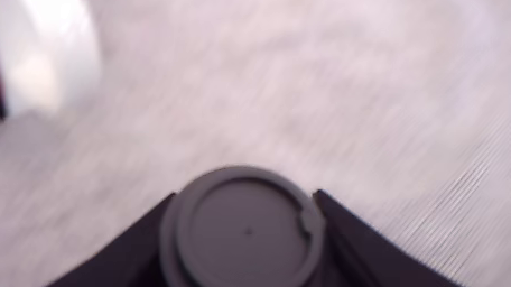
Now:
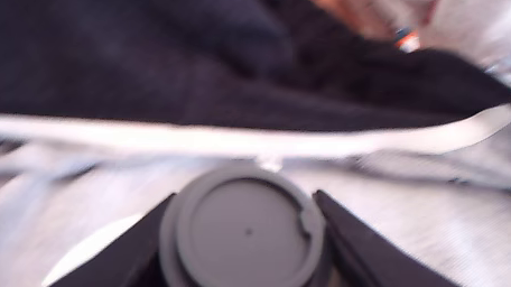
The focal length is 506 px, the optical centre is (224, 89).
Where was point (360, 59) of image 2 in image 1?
out of view
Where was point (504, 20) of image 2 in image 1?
out of view
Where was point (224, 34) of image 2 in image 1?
out of view
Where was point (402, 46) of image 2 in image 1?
out of view
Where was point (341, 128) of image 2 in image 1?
out of view
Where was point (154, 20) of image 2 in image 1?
out of view
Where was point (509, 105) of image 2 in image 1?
out of view
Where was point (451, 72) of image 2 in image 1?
out of view
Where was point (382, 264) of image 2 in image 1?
on the gripper
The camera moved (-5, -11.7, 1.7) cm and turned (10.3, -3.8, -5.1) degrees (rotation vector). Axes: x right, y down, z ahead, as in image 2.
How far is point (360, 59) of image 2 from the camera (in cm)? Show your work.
Same point in image 1: out of view, so can't triangulate
Depth by eye ≈ 33.9 cm
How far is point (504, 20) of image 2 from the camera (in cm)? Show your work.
Same point in image 1: out of view, so can't triangulate
Depth by eye ≈ 31.7 cm
